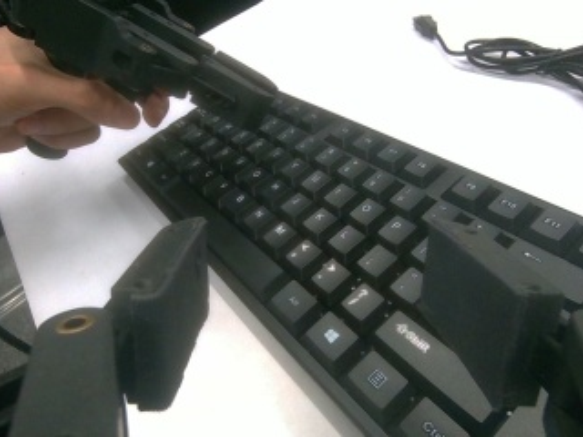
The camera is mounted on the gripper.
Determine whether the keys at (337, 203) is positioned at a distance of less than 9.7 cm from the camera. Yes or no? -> no
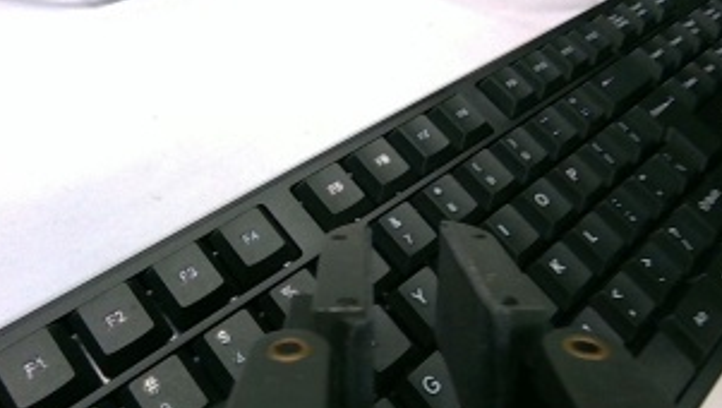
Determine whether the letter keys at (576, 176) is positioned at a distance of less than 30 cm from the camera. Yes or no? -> yes
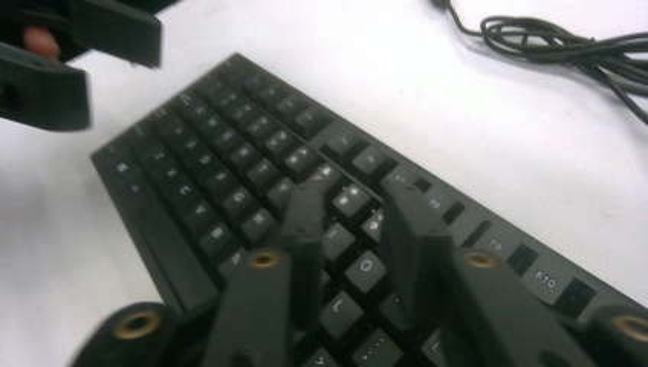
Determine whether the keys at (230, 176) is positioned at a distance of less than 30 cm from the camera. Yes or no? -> yes
